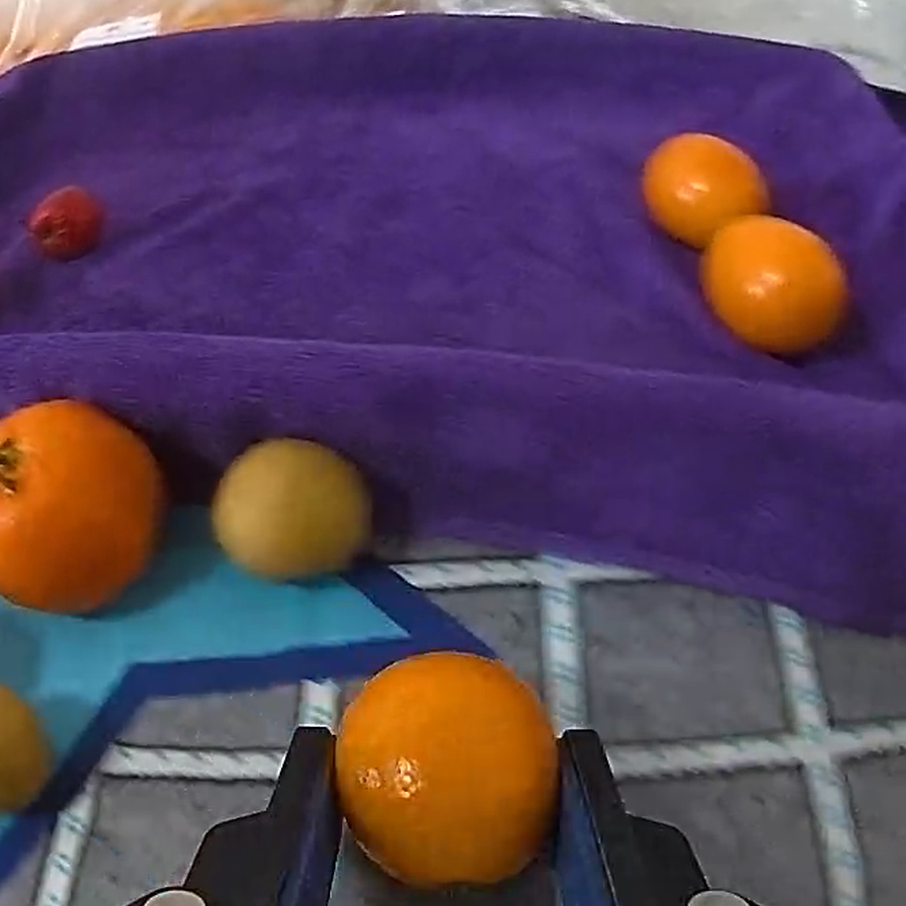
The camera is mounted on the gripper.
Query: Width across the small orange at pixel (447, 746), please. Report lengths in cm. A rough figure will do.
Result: 3 centimeters
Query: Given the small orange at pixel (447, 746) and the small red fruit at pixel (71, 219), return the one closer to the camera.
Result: the small orange
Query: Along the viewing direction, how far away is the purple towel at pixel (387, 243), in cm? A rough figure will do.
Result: 22 centimeters
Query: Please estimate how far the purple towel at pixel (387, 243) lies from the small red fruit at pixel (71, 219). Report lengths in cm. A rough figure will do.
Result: 10 centimeters
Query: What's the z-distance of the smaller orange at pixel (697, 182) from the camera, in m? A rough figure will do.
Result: 0.20 meters
